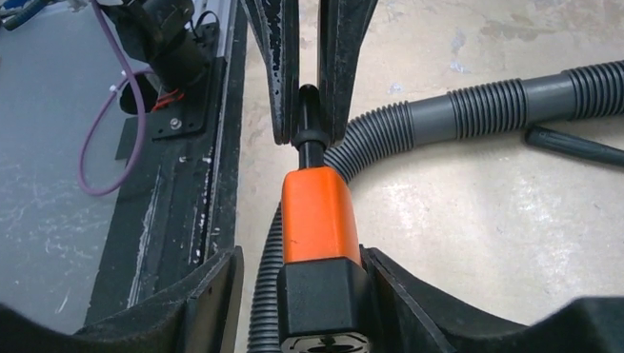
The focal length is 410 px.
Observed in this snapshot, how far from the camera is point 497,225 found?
34.9 centimetres

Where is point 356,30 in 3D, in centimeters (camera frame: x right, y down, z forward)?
(1.3, -4.2, 11.9)

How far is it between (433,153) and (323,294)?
333mm

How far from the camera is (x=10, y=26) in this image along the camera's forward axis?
0.743 m

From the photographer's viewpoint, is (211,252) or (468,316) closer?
(468,316)

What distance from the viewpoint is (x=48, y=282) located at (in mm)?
428

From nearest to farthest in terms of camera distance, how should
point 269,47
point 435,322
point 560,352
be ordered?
point 560,352 → point 435,322 → point 269,47

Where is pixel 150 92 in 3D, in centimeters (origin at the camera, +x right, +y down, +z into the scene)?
(-21.0, -10.9, 53.0)

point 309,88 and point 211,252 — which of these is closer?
point 309,88

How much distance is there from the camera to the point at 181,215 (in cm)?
43.3

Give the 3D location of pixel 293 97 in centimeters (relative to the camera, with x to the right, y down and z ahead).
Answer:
(-0.6, -2.5, 12.8)

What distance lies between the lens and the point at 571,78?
351mm

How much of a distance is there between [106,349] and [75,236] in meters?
0.469

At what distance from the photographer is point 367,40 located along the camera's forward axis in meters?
0.505

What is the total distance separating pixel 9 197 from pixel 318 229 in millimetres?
563

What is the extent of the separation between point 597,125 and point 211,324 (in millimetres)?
399

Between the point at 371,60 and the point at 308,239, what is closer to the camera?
the point at 308,239

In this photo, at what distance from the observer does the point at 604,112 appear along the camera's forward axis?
1.160 feet

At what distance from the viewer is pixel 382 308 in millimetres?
107

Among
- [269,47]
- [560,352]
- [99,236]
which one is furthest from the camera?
[99,236]

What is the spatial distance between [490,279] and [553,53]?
254 millimetres

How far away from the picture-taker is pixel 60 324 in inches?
15.63

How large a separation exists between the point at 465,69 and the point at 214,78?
30.4 cm
